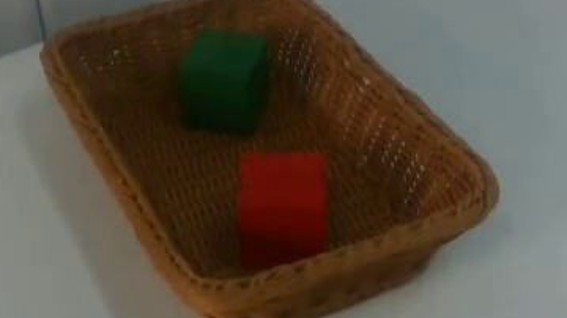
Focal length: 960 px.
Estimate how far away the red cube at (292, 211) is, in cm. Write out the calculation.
Actual size ≈ 4.8 cm
Edges: (238, 211), (326, 211)
Size in the image = 326 − 238 = 88 px
Depth = focal length × actual size ÷ size in the image = 960 × 4.8 ÷ 88 = 52.4 cm
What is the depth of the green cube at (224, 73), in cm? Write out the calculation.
Actual size ≈ 6.6 cm
Edges: (220, 131), (227, 32)
Size in the image = √((227 − 220)² + (131 − 32)²) = 99 px
Depth = focal length × actual size ÷ size in the image = 960 × 6.6 ÷ 99 = 64.0 cm
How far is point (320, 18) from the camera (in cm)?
66.3
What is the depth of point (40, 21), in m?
0.794
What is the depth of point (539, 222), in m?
0.601
